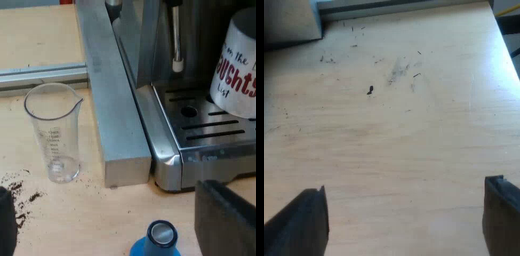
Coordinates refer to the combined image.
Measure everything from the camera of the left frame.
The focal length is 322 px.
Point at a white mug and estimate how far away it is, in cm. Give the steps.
Position in the image: (242, 70)
Edges: (236, 13), (236, 115)
Apparent size = 115 - 13 = 102 px
True size ≈ 11.1 cm
Depth = focal length · true size / apparent size = 322 · 11.1 / 102 = 35.0 cm
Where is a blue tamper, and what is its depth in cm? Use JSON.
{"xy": [160, 239], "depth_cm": 24.6}
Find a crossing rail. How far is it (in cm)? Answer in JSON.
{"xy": [1, 79], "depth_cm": 47.6}
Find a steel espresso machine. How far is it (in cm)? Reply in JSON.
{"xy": [145, 48], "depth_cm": 38.1}
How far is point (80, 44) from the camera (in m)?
0.549
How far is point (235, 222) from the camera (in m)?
0.090
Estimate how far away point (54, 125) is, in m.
0.307
